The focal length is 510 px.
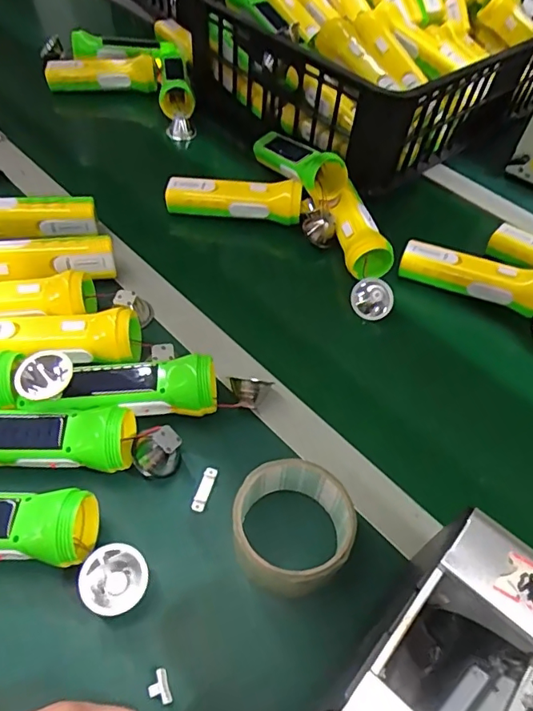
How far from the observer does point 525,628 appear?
0.774 feet

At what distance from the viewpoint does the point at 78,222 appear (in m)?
0.567

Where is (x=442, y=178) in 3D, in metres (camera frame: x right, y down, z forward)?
(0.256, -0.256, 0.736)

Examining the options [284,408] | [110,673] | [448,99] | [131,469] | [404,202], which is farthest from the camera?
[404,202]

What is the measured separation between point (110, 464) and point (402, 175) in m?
0.531

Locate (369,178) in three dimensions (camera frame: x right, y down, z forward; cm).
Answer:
(14.0, -24.1, 69.0)

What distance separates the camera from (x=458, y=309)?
2.007ft

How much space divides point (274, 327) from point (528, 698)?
563 millimetres

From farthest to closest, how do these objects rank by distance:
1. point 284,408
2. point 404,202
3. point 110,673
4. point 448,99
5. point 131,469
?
point 404,202 > point 448,99 > point 284,408 > point 131,469 > point 110,673

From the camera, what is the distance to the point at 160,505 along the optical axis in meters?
0.408

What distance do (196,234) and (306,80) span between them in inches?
9.47

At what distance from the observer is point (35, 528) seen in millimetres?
354

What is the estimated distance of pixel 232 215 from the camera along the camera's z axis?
0.613m

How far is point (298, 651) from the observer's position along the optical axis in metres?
0.348

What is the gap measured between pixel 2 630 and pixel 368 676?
0.270 meters

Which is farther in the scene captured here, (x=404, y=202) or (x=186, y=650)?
(x=404, y=202)

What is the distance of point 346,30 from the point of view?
25.47 inches

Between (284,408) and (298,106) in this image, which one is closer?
(284,408)

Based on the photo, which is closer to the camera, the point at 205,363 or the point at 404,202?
the point at 205,363

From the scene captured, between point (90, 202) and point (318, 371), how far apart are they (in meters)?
0.401

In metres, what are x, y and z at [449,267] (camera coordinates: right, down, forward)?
(0.204, -0.098, 0.565)

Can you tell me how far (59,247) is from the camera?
52.1 cm

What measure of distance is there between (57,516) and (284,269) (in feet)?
1.392
